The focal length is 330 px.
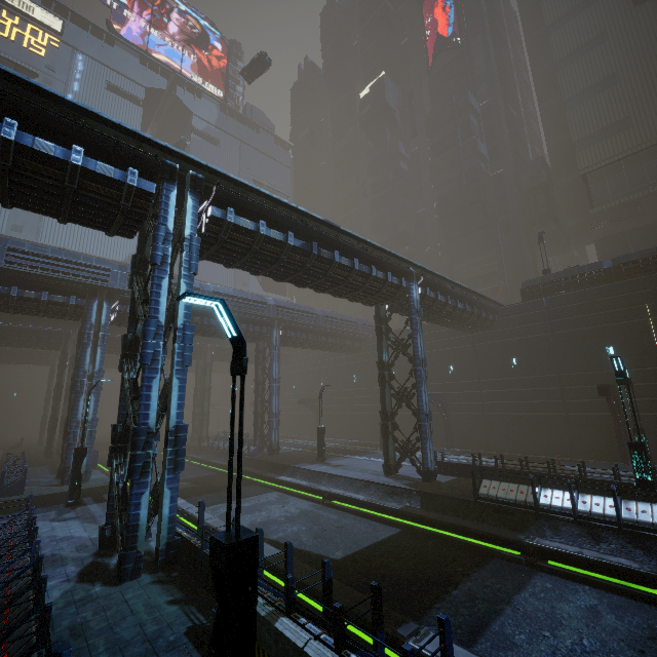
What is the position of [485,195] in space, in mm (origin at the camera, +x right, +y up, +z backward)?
(20477, 17389, -42969)

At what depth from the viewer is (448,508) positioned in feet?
47.5

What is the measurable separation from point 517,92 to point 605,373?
59177 mm

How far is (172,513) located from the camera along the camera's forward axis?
29.5ft

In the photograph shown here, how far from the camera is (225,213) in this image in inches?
468

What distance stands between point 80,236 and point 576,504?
55.0 meters

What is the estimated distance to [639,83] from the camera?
35.4m

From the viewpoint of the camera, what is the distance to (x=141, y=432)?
28.9 ft

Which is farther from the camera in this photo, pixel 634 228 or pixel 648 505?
pixel 634 228

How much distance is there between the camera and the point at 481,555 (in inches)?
449

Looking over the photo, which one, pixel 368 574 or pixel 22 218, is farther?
pixel 22 218

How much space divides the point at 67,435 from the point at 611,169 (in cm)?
5650

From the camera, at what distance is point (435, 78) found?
5472cm

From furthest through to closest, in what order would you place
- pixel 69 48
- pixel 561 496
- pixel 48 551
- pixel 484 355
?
pixel 69 48
pixel 484 355
pixel 561 496
pixel 48 551

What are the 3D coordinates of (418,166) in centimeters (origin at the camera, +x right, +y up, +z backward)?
(1537, 2767, -5622)

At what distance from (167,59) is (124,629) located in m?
75.7

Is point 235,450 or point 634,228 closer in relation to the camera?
point 235,450

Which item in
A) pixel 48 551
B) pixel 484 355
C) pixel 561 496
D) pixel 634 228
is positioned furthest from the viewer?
pixel 634 228

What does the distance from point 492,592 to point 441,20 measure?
76.7 m

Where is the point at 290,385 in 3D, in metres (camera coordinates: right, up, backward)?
(-5.79, -8.56, -49.38)

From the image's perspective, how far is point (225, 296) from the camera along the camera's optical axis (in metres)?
27.3

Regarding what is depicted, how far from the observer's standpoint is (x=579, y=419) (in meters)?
23.3

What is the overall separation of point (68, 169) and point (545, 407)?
3018 cm
